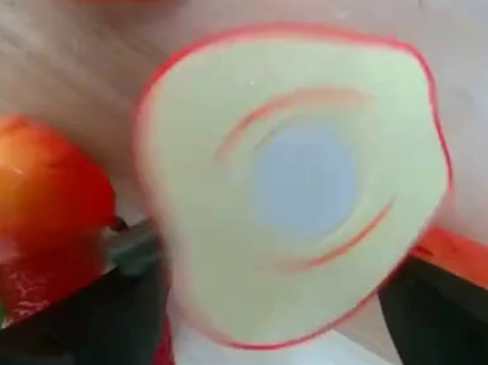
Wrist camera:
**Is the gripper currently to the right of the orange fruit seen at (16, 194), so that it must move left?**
Yep

